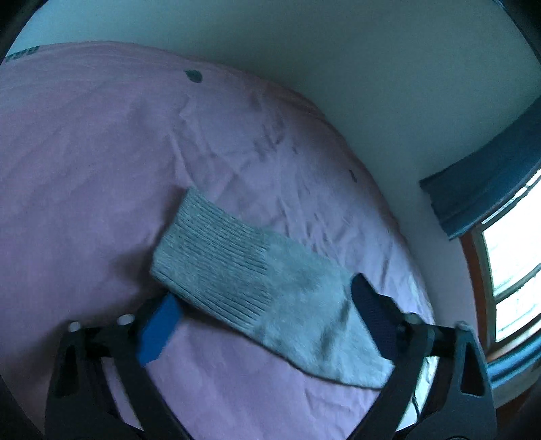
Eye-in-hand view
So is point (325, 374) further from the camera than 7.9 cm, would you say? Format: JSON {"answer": true}
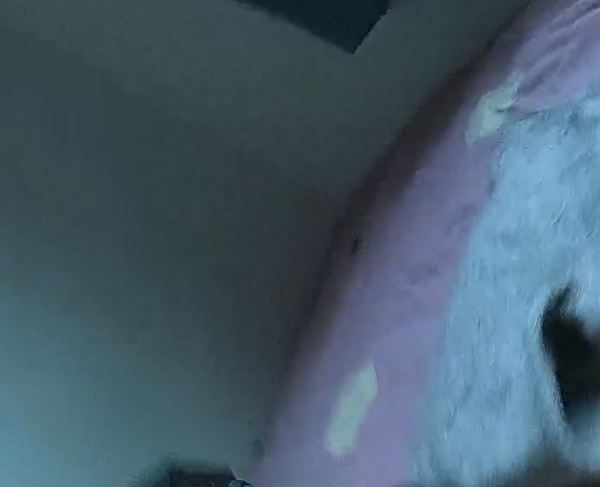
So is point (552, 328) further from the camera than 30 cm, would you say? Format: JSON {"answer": false}
